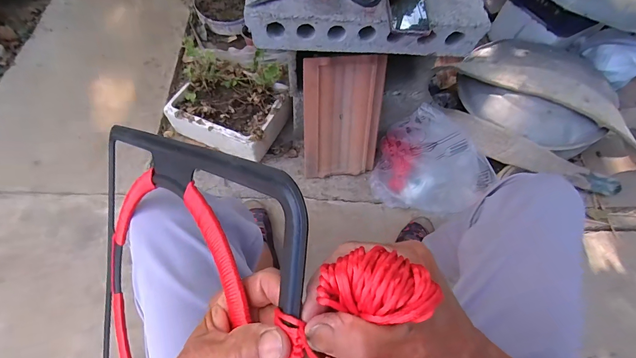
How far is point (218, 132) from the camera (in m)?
0.91
